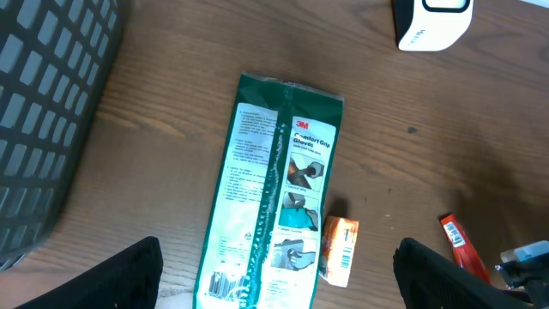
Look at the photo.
1. I want to know the distance between the gripper fingertips and the red packet at pixel (466, 256).
15.7 in.
2. By how much should the gripper move forward to bring its tips level with the green glove package at pixel (258, 269)?
6.0 in.
3. Say how far the tool tip is from the small orange box at pixel (340, 227).
9.6 in.
4. How far must the end effector travel sideways and vertically to aim directly at the green glove package at pixel (258, 269)?
0.8 in left / 7.0 in down.
